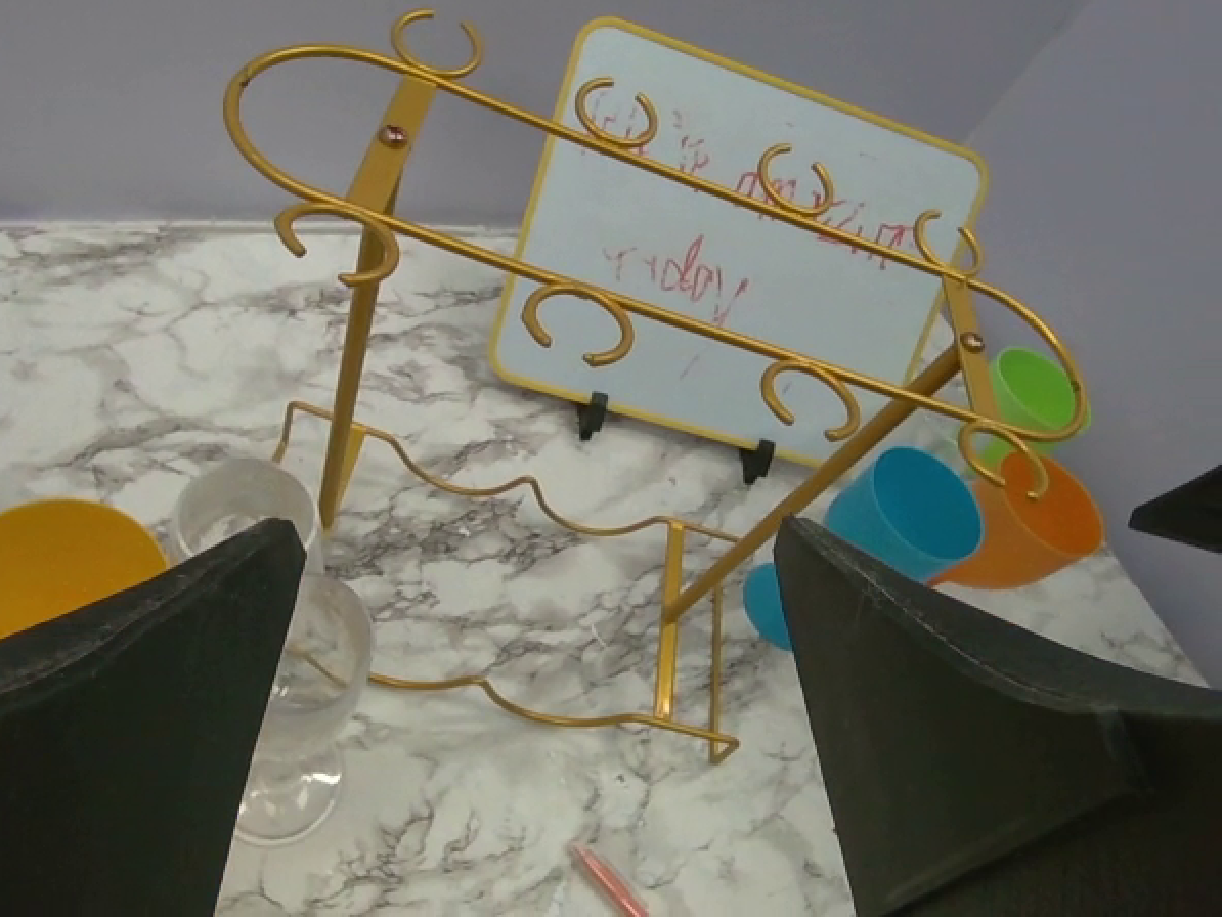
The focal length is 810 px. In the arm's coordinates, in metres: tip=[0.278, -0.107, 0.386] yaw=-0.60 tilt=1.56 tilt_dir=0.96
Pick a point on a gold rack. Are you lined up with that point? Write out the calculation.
Gold rack: at (373, 191)
Spot straight below the gripper: (335, 894)
Offset right in the image ≈ -0.046 m (measured parallel to the ground, though from here the point appears right of the landing spot)
Offset up in the image ≈ 0.140 m
Image right, in the arm's axes = (cos(yaw), sin(yaw)) = (cos(-0.60), sin(-0.60)) = (0.825, -0.565)
Image up, in the arm's axes = (-sin(yaw), cos(yaw)) = (0.565, 0.825)
Move = offset right * image right + offset up * image up = -0.046 * (0.825, -0.565) + 0.140 * (0.565, 0.825) = (0.041, 0.141) m
New position = tip + move = (0.278, -0.107) + (0.041, 0.141) = (0.319, 0.034) m
Length of the move = sqrt(0.041^2 + 0.141^2) = 0.147 m
Lined up (within 0.02 m)? 0.147 >= 0.02, so no
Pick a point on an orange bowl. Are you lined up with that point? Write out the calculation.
Orange bowl: at (41, 559)
Spot straight below the gripper: (335, 894)
Offset right in the image ≈ -0.153 m
Offset up in the image ≈ 0.094 m
Image right, in the arm's axes = (cos(yaw), sin(yaw)) = (cos(-0.60), sin(-0.60)) = (0.825, -0.565)
Image up, in the arm's axes = (-sin(yaw), cos(yaw)) = (0.565, 0.825)
Move = offset right * image right + offset up * image up = -0.153 * (0.825, -0.565) + 0.094 * (0.565, 0.825) = (-0.073, 0.164) m
New position = tip + move = (0.278, -0.107) + (-0.073, 0.164) = (0.205, 0.057) m
Length of the move = sqrt((-0.073)^2 + 0.164^2) = 0.180 m
Lined up (within 0.02 m)? 0.180 >= 0.02, so no
